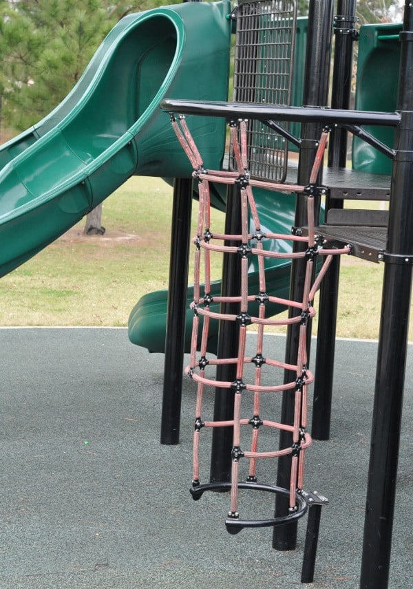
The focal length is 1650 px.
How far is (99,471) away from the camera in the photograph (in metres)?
9.96

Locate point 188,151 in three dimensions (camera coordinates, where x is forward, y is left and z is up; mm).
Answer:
(6105, 65, 530)

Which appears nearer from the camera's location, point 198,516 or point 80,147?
point 198,516

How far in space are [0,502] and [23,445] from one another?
1.80 m

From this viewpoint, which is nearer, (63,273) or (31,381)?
(31,381)

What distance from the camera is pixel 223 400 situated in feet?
30.6

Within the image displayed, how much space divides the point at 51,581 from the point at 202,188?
2.11m

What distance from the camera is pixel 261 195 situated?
43.4 feet

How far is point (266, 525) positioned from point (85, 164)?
4486mm

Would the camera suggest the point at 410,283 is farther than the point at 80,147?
No

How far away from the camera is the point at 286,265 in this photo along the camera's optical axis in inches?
479

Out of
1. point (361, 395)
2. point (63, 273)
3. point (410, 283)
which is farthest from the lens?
point (63, 273)

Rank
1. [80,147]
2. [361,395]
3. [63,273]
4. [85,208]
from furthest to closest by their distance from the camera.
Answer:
[63,273] > [361,395] > [80,147] > [85,208]

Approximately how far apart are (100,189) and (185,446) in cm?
263

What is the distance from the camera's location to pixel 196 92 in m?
9.18

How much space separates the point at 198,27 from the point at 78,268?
18391mm

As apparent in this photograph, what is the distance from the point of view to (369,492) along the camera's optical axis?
6332mm

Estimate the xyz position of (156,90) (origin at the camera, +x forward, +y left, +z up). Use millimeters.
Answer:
(10805, 326, 1333)

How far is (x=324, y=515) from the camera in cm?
900

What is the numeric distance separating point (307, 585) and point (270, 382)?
663cm

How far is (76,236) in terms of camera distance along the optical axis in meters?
32.7

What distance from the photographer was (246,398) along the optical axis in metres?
13.2

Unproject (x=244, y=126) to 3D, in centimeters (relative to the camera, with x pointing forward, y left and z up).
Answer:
(573, -13, 58)
